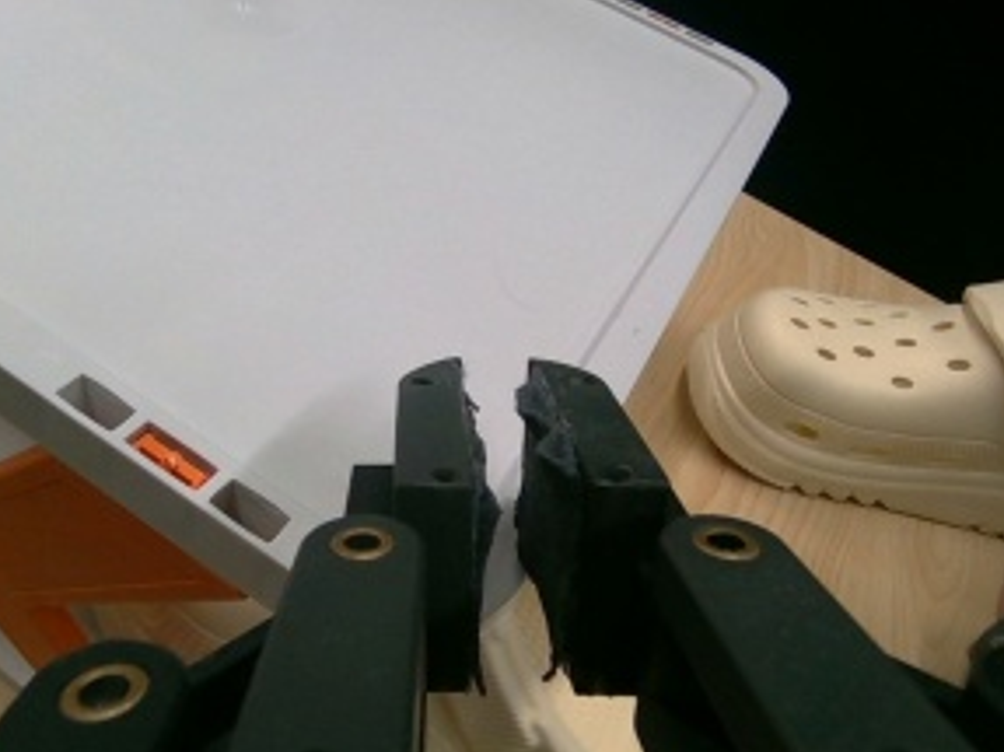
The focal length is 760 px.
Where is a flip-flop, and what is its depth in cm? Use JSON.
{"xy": [911, 407], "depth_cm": 33.9}
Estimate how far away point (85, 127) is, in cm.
14.5
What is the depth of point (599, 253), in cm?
16.0
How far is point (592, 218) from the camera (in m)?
0.17
